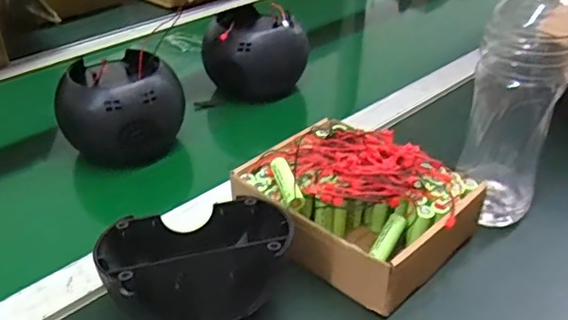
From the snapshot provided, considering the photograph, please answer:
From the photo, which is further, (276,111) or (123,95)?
(276,111)

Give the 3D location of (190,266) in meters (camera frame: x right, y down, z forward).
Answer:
(-0.061, 0.069, 0.350)

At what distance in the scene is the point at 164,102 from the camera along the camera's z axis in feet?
1.781

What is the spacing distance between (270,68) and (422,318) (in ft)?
1.181

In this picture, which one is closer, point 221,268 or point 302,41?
point 221,268

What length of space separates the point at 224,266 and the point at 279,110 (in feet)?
1.362

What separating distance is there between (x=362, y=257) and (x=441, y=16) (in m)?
1.257

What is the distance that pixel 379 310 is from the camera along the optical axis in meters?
0.397

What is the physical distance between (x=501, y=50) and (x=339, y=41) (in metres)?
0.881

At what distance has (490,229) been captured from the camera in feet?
1.598

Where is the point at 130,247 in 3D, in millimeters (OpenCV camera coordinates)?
(-112, 64, 389)

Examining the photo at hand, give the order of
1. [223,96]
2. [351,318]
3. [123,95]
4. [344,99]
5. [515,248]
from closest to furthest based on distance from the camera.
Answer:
[351,318] < [515,248] < [123,95] < [223,96] < [344,99]

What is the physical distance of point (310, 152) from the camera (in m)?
0.473

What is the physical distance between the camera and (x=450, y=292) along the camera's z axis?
42.6cm

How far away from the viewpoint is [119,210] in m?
0.606

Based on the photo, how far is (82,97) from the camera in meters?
0.521

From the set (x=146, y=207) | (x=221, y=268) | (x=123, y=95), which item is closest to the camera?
(x=221, y=268)

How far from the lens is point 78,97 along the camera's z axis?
521 millimetres

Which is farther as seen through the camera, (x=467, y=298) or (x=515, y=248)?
(x=515, y=248)

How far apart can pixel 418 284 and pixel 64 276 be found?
0.278 meters

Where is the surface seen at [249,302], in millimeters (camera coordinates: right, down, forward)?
(-23, 97, 368)

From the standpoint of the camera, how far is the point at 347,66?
4.285ft

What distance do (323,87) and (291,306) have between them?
3.095 ft
